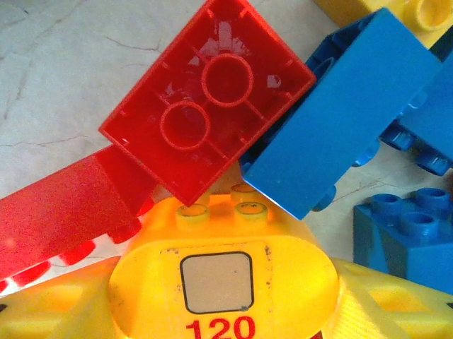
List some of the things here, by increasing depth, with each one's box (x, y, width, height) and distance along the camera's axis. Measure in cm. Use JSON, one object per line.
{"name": "blue toy brick", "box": [241, 8, 200, 211], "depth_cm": 6.2}
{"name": "red toy brick", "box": [0, 145, 156, 134], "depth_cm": 6.8}
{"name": "red toy brick", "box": [100, 0, 216, 205], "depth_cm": 7.1}
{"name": "red toy brick", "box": [59, 240, 37, 26], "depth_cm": 7.5}
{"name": "blue toy brick", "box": [354, 189, 99, 105], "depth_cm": 7.8}
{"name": "red toy brick", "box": [11, 261, 40, 26], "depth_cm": 7.8}
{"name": "blue toy brick", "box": [382, 53, 71, 123], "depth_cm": 8.1}

